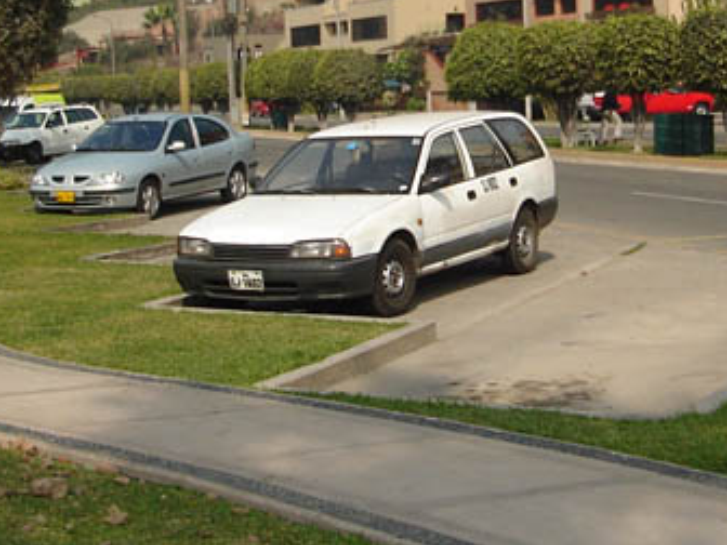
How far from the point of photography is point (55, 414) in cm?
758

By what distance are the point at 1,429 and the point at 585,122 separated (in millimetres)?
39241

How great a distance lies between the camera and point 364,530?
17.5 ft

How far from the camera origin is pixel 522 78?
3565cm

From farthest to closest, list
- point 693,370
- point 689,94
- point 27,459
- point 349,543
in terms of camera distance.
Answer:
1. point 689,94
2. point 693,370
3. point 27,459
4. point 349,543

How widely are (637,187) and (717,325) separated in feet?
44.3

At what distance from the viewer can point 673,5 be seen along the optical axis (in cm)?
6317

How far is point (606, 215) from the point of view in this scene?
19.9 meters

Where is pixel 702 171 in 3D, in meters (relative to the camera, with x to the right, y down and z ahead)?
(6.84, -2.03, 27.32)

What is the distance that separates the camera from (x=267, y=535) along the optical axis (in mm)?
5261

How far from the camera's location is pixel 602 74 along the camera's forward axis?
1317 inches

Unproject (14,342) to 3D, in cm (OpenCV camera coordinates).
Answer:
(-255, 50, 1020)

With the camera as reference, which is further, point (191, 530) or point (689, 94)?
point (689, 94)

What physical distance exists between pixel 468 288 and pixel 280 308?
2.35 meters

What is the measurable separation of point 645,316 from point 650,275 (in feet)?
7.47

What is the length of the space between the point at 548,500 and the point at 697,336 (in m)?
5.33

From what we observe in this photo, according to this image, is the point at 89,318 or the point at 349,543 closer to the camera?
the point at 349,543

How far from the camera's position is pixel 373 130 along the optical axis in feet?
43.6

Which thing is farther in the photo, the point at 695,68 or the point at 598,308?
the point at 695,68

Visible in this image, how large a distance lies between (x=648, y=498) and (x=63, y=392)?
3.74 metres

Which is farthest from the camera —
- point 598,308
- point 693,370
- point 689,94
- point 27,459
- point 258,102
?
point 258,102

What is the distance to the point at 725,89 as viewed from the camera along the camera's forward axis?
30.3 metres

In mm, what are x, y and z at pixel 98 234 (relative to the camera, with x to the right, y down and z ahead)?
(-3497, -514, 18297)
